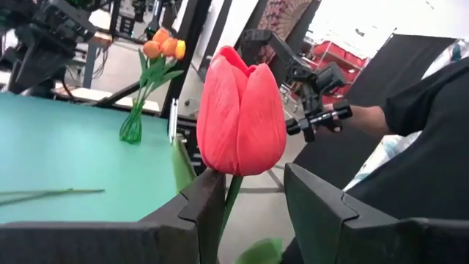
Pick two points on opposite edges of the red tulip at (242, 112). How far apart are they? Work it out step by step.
Actual size ~ 3.7 cm
Edge pixels: (200, 104), (284, 121)
Apparent size = sqrt((284 - 200)**2 + (121 - 104)**2) = 86 px
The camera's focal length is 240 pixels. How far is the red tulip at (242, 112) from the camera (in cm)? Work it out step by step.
Distance from the camera = focal length * actual size / apparent size = 240 * 3.7 / 86 = 10.3 cm
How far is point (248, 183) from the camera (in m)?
2.287
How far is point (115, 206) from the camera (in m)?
0.490
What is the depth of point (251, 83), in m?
0.100
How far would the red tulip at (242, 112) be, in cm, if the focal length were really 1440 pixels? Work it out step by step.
Distance from the camera = focal length * actual size / apparent size = 1440 * 3.7 / 86 = 62.0 cm
